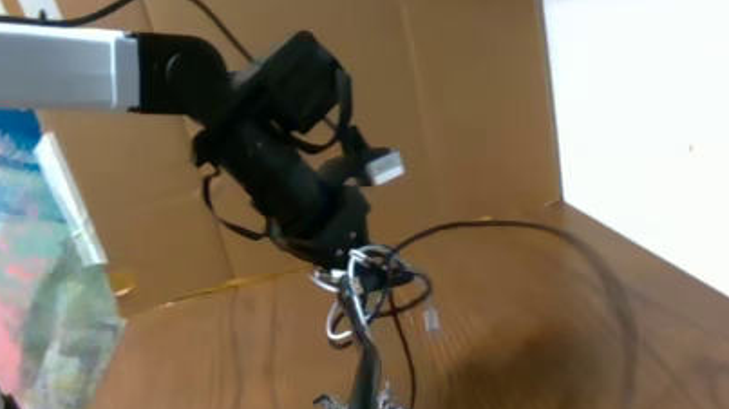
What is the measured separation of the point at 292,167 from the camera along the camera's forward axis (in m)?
0.49

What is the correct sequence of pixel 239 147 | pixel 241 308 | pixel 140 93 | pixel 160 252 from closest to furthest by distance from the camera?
pixel 140 93 < pixel 239 147 < pixel 241 308 < pixel 160 252

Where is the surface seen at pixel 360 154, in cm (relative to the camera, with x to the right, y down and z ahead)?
(-0.3, -4.4, 53.8)

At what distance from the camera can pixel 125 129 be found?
0.94 m

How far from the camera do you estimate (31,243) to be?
970 mm

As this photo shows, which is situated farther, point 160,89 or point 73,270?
point 73,270

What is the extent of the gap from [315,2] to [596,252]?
563 mm

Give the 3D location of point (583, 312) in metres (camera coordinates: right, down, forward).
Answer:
(0.267, 0.132, 0.714)

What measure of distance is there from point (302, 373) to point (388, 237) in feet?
1.25

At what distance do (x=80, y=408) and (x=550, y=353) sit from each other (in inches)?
34.41

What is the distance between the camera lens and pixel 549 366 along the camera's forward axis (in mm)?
628

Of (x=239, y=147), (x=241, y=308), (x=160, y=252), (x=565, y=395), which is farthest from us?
(x=160, y=252)

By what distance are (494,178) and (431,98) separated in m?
0.18

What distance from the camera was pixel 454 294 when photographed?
831 mm

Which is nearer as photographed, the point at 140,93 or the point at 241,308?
the point at 140,93

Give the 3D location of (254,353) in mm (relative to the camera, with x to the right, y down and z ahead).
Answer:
(-151, 205, 790)

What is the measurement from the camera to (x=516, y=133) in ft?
3.37

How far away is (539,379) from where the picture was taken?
611mm

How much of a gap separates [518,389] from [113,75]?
0.48 meters

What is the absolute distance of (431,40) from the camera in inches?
37.93

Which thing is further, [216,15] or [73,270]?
[73,270]

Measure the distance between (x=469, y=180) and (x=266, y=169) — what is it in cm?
62.1

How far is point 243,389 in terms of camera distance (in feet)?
2.34
